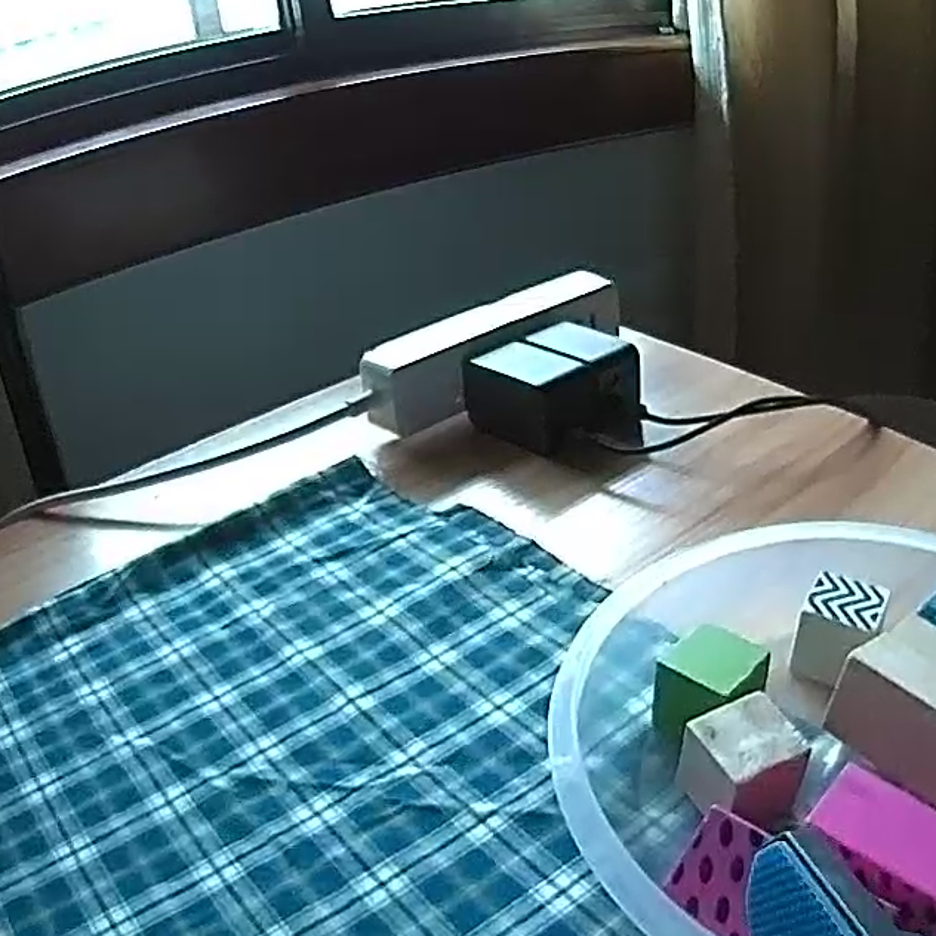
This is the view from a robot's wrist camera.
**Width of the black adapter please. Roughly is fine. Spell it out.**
Ten centimetres

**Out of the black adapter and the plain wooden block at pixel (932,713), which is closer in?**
The plain wooden block

